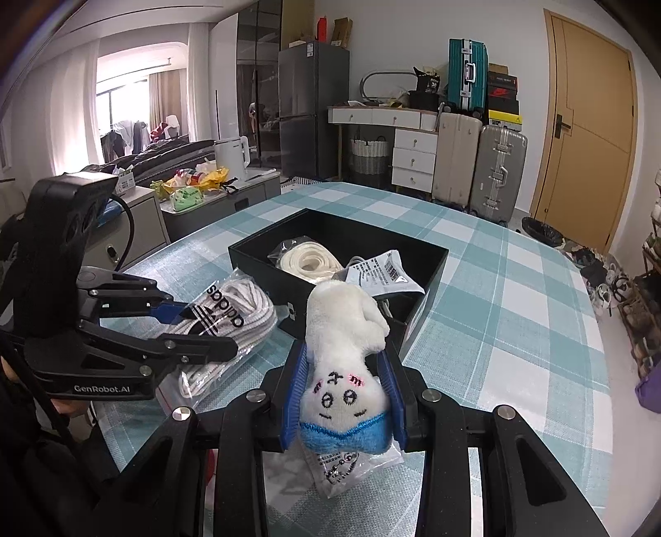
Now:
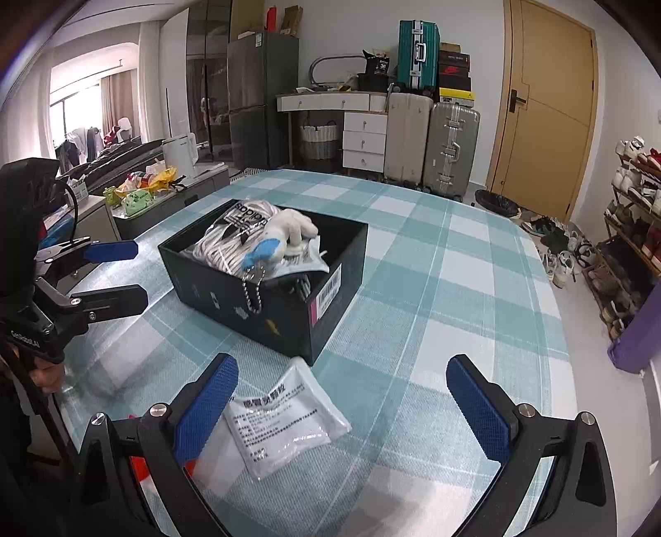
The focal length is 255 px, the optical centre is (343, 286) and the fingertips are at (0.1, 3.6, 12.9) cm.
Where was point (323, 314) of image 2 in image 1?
[410, 335]
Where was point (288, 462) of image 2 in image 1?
[361, 480]
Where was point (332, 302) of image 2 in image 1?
[417, 323]
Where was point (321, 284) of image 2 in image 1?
[416, 305]
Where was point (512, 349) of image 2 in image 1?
[563, 380]
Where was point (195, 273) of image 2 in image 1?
[274, 280]
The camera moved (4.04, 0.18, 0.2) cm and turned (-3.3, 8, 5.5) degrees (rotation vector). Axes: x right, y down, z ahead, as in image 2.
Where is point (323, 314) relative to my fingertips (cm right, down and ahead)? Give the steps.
Match in image 1: (410, 335)
Lens distortion: small
Corrected for the turn = (410, 335) rotated by (3.3, -8, -5.5) degrees = (376, 314)
Parallax in x = 376 - 323 = 53 px
Pixels from centre = 376 - 343 = 33 px
Depth = (focal length * move right - pixels from centre * move ahead) / parallax = (255 * 4.04 - 33 * 0.2) / 53 = (1030.2 - 6.6) / 53 = 1023.6 / 53 = 19.3 cm
Right of the camera = (x - centre x) * depth / focal length = (323 - 343) * 19.3 / 255 = -1.5 cm
Down from the camera = (y - centre y) * depth / focal length = (314 - 286) * 19.3 / 255 = 2.1 cm
From the fingertips = (right, down, depth) - fingertips = (-1.5, 2.1, 19.3) - (0.1, 3.6, 12.9) = (-1.6, -1.5, 6.4) cm
Between the fingers? no
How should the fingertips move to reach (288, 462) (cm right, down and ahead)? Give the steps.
Match in image 1: (361, 480)
Lens distortion: too large to triangulate
Depth by eye: about 13.6 cm
Right of the camera: about -3.6 cm
Down from the camera: about 11.6 cm
From the fingertips = (right, down, depth) - fingertips = (-3.6, 11.6, 13.6) - (0.1, 3.6, 12.9) = (-3.7, 8.0, 0.7) cm
Between the fingers? no
